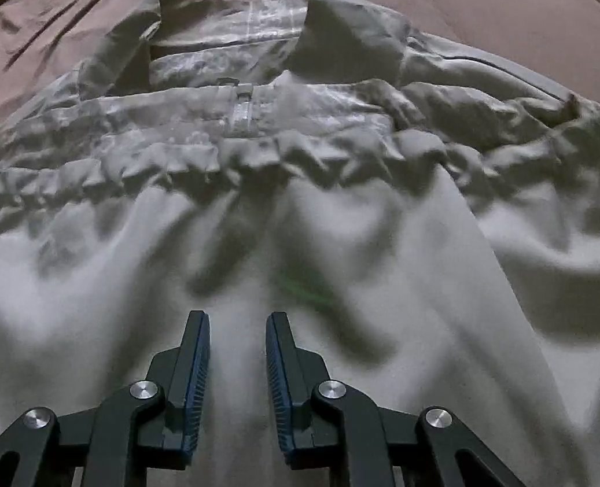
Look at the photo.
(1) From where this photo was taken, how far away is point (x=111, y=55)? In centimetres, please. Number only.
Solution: 19
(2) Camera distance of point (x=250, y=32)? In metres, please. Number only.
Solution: 0.19
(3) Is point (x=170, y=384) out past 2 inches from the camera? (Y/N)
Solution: Y.
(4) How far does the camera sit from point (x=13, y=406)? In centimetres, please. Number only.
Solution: 11
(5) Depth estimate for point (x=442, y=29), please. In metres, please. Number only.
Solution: 0.20
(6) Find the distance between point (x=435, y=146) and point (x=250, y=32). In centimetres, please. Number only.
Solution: 13
